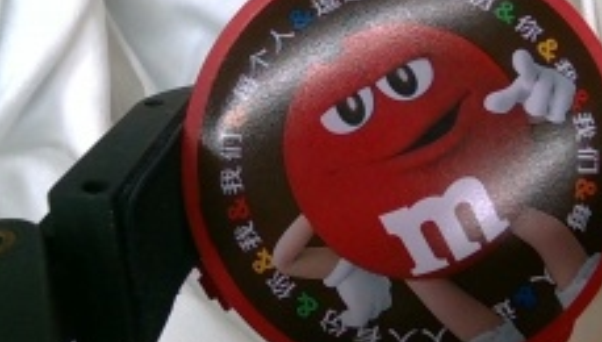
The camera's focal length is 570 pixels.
- Quick one: depth of the point at (508,182)? Roughly is fine.
- 7 centimeters
- camera to the point at (358,206) distance pls
Roughly is fine.
- 8 centimeters
- Find the distance between the point at (293,90) and the point at (508,338). Roughly is fine.
- 4 centimeters
